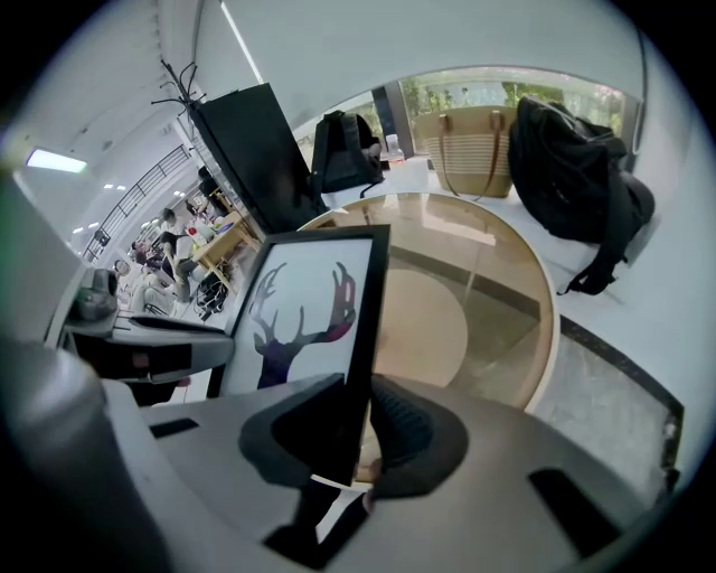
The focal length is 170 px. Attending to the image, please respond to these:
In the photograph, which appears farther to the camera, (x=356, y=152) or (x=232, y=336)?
(x=356, y=152)

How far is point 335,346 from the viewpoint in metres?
0.121

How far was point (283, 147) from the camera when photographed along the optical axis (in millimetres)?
638

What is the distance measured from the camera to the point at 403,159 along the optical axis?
54.9 cm

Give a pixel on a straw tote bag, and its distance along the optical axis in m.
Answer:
[471, 151], 0.344 m

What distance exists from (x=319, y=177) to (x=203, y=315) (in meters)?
1.416

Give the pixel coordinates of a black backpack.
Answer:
[571, 168]

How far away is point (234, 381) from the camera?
12.5 centimetres

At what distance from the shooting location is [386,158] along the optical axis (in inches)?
29.31

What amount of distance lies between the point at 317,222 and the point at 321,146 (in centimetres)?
53.3

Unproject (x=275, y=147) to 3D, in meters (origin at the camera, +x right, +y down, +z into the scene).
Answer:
(-0.398, -0.671, 0.614)

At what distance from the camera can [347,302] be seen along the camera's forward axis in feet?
0.428

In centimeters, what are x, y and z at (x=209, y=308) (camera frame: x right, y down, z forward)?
(-124.6, 16.3, 113.0)

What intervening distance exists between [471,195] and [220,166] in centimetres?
95.7

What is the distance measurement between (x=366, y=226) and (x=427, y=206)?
1.126 ft

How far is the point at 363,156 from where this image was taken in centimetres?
61.3

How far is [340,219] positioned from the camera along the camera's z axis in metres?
0.495

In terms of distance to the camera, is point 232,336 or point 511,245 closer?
point 232,336

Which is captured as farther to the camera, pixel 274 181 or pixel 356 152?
pixel 274 181
